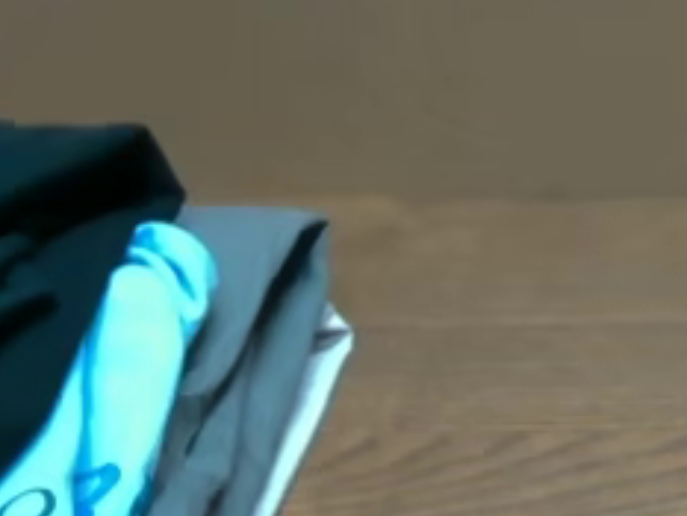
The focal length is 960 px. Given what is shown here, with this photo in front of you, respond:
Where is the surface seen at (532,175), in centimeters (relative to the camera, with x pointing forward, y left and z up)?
(60.9, -12.0, 5.3)

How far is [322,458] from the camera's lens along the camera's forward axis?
1.299 feet

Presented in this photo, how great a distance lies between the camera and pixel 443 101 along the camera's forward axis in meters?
0.594

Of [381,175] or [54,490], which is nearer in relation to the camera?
[54,490]

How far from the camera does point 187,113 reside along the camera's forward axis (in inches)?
24.52

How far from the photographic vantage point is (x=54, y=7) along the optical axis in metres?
0.604

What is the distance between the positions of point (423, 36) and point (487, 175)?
94 mm

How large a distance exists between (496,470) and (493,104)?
280 mm

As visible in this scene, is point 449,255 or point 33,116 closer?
point 449,255

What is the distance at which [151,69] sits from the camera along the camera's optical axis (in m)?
0.613

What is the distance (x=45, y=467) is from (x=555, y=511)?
17.8cm

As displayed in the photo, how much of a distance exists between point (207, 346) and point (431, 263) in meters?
0.209

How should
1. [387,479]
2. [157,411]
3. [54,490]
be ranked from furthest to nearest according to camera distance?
1. [387,479]
2. [157,411]
3. [54,490]

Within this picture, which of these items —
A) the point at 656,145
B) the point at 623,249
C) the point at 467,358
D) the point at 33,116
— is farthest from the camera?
the point at 33,116

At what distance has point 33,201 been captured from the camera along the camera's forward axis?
0.345 metres

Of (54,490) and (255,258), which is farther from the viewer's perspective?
(255,258)

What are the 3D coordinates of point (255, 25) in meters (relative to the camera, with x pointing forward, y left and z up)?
(0.589, 0.046, 0.131)

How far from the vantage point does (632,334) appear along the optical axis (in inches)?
17.94

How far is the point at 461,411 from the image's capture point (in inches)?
16.25

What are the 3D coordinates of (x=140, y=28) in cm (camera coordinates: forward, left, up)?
(60.1, 10.9, 12.8)

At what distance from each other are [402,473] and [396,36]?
291 mm

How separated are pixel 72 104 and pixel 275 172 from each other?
0.120m

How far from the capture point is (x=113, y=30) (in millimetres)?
605
